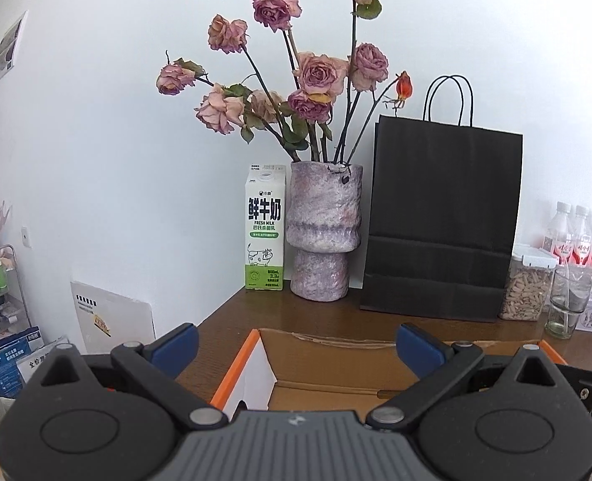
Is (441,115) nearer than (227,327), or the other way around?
(227,327)

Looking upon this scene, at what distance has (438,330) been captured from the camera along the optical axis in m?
0.452

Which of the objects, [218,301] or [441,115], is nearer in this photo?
[441,115]

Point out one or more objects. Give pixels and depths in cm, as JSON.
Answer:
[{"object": "milk carton", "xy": [265, 229], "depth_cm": 56.8}, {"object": "box", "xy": [325, 343], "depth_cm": 30.1}]

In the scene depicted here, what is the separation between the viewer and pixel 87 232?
85.0 cm

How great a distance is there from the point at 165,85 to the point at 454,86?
20.67 inches

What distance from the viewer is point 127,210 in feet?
2.550

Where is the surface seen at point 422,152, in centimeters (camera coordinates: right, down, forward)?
(20.6, -14.5, 46.4)

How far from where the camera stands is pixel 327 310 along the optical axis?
524 millimetres

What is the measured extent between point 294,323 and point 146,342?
633 millimetres

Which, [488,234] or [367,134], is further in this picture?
[367,134]

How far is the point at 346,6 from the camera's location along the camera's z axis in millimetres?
518

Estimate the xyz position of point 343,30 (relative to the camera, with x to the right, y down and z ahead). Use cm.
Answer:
(9.7, -43.9, 53.6)

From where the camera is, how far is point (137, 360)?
8.1 cm

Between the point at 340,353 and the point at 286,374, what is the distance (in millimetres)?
65

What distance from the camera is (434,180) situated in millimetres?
464

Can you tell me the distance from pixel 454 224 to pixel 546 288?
0.233 metres

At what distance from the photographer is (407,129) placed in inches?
18.36
